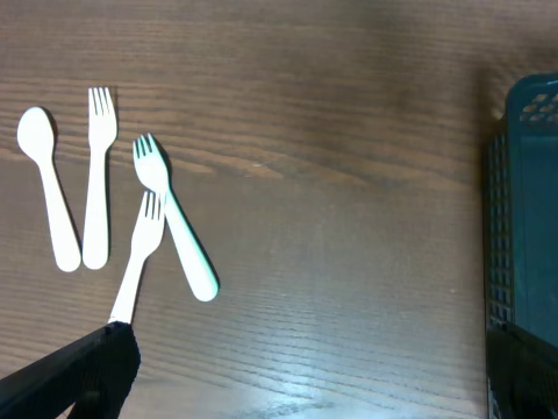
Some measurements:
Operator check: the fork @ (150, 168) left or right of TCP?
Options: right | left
left

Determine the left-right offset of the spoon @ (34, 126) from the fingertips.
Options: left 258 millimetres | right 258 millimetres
left 258 millimetres

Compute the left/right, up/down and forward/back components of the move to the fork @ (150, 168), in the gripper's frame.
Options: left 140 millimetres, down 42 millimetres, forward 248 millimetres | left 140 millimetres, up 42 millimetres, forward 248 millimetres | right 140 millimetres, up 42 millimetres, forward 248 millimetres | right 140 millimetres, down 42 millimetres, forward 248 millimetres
left 140 millimetres, down 42 millimetres, forward 248 millimetres

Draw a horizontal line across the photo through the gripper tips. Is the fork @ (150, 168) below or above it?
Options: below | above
above

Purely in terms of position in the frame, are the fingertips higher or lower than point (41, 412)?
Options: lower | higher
higher

